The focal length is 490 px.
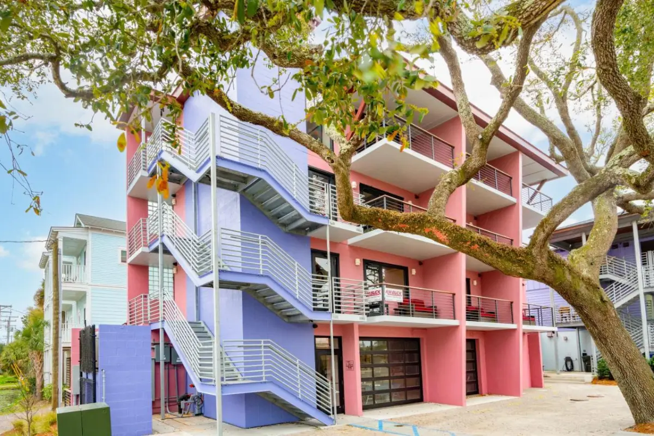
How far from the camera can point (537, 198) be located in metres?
23.0

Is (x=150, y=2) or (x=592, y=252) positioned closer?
(x=150, y=2)

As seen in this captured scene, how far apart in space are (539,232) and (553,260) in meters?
0.62

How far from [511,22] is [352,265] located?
35.8 feet

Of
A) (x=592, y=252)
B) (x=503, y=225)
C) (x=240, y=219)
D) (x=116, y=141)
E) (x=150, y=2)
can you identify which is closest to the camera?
(x=116, y=141)

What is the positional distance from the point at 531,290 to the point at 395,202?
57.8 ft

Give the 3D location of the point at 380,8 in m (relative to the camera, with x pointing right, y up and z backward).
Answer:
(0.61, 2.40, -5.61)

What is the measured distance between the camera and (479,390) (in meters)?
18.7

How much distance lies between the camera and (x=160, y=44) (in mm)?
5898

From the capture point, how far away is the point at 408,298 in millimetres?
16484

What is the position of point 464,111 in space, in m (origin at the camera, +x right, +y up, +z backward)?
(2.77, 2.14, -9.90)

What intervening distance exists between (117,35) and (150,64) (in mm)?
507

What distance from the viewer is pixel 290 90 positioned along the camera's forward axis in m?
15.0

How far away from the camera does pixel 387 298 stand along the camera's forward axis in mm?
14086

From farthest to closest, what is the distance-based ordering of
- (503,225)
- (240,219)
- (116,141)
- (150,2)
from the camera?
(503,225) → (240,219) → (150,2) → (116,141)

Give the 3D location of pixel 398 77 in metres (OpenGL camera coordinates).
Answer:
(0.51, 1.00, -3.47)

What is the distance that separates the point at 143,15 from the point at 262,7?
1.96 metres

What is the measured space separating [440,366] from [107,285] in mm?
15917

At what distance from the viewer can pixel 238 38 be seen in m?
6.46

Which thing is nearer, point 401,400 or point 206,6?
point 206,6

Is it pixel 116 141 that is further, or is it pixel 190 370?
pixel 190 370

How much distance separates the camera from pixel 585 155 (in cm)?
1340

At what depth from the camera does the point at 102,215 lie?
26203 millimetres
